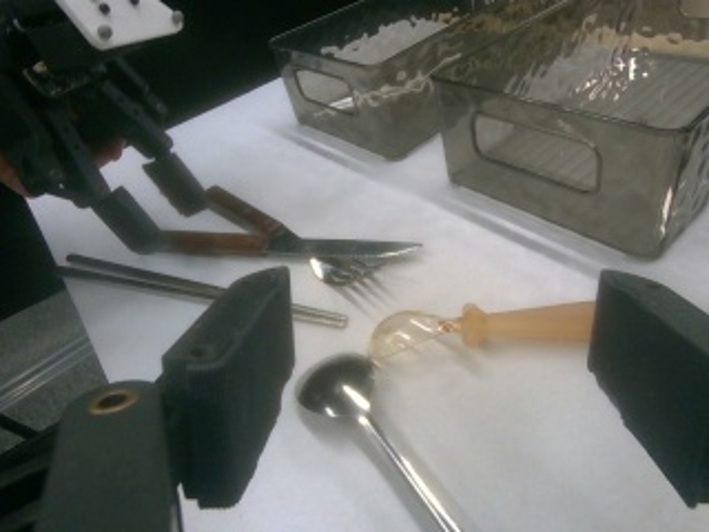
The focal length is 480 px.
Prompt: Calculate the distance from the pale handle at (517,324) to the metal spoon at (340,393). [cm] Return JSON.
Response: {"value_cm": 9}

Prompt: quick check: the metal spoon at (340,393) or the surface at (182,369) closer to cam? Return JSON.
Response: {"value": "surface at (182,369)"}

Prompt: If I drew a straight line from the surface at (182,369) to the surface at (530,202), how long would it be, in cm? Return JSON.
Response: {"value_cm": 26}

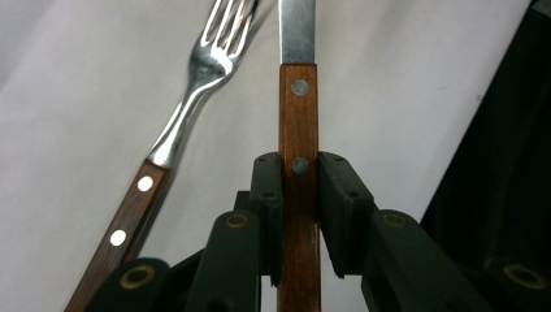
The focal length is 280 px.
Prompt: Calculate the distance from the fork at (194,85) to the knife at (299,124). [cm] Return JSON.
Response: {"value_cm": 8}

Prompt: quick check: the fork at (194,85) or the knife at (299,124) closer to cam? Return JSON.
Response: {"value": "knife"}

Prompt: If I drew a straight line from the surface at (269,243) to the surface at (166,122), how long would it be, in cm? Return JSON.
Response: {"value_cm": 10}

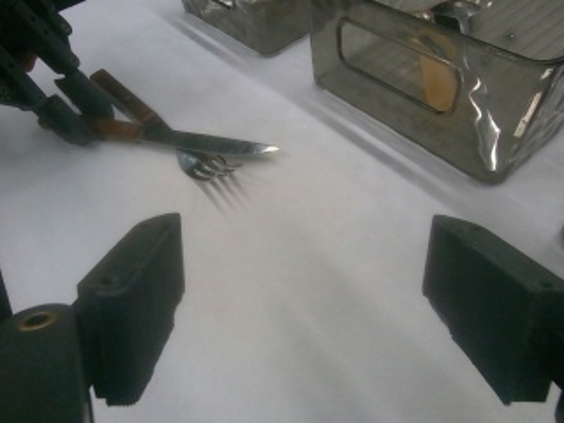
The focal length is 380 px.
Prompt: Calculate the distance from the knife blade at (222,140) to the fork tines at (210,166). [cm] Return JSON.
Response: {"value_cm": 2}

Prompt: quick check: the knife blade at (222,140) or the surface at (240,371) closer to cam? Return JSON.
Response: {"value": "surface at (240,371)"}

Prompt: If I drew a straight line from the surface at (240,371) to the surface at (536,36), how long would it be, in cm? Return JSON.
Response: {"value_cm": 31}

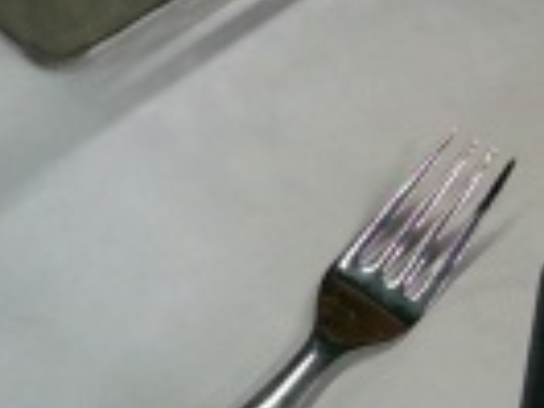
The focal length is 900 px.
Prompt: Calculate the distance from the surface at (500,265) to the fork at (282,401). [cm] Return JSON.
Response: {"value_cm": 7}

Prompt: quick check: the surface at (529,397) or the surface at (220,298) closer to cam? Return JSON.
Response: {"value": "surface at (529,397)"}

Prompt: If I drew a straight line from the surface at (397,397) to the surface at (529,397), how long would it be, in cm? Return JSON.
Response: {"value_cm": 11}

